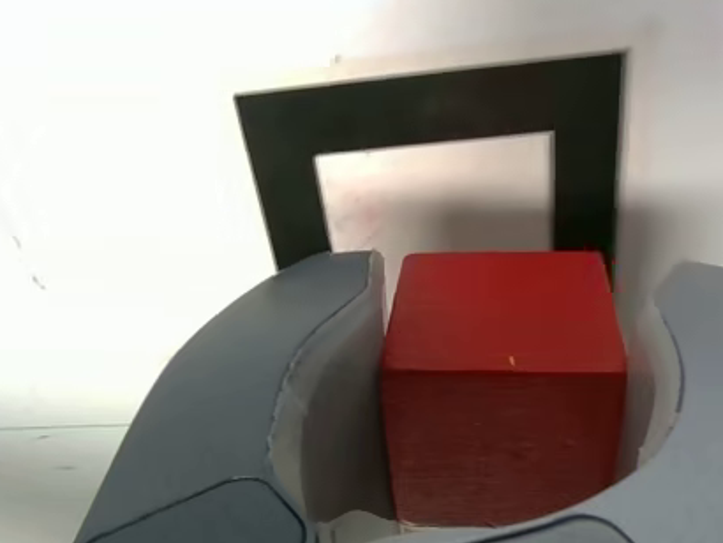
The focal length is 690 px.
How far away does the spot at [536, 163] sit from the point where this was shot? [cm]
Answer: It's 18.1 cm away.
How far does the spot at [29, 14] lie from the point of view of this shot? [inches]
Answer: The camera is 7.0 in from the spot at [29, 14].
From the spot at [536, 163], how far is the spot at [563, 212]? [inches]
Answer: Looks like 0.6 in.
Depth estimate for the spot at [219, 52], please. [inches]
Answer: Depth: 6.9 in.
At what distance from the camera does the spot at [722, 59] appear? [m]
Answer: I'd say 0.163 m.
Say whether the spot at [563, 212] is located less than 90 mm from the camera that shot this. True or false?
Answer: false
